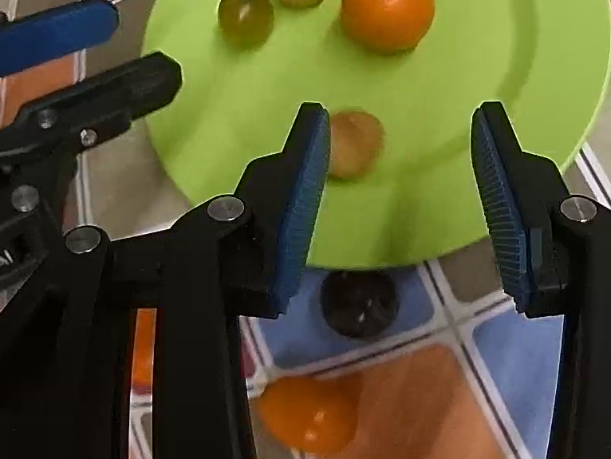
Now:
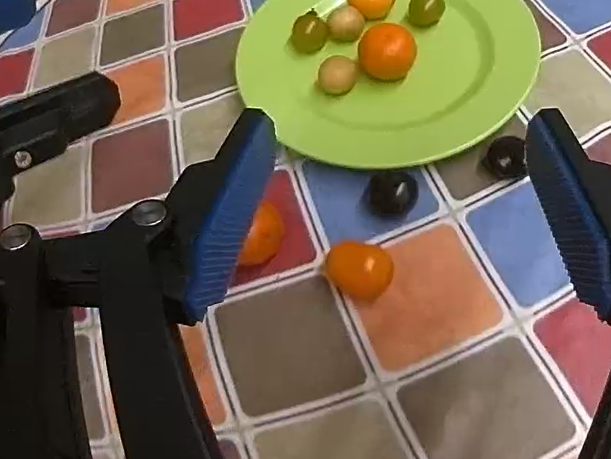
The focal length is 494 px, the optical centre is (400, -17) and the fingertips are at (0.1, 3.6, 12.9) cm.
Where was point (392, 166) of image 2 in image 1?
[357, 267]
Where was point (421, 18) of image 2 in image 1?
out of view
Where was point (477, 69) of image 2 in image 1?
[511, 55]
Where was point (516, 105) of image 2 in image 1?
[584, 132]
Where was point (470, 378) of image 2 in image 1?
out of view
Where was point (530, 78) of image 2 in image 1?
[602, 78]
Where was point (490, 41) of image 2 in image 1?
[531, 4]
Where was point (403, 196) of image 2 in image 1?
[370, 319]
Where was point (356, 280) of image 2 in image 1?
[305, 434]
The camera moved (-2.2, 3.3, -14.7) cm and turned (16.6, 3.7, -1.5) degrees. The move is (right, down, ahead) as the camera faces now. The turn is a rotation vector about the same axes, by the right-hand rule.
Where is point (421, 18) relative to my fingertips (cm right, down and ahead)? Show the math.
Match in image 1: out of view, so can't triangulate
Depth by eye ≈ 36.6 cm
Right of the camera = (x - centre x) * depth / focal length = (421 - 400) * 36.6 / 494 = 1.6 cm
Down from the camera = (y - centre y) * depth / focal length = (18 - (-17)) * 36.6 / 494 = 2.6 cm
From the fingertips = (right, down, depth) - fingertips = (1.6, 2.6, 36.6) - (0.1, 3.6, 12.9) = (1.5, -1.0, 23.7) cm
Between the fingers? no
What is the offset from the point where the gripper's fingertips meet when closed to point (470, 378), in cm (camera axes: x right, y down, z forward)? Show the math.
Match in image 1: out of view, so can't triangulate
Depth by eye ≈ 17.5 cm
Right of the camera ≈ 3.3 cm
Down from the camera ≈ 18.6 cm
From the fingertips = (right, down, depth) - fingertips = (3.3, 18.6, 17.5) - (0.1, 3.6, 12.9) = (3.2, 15.0, 4.6) cm
Between the fingers? no
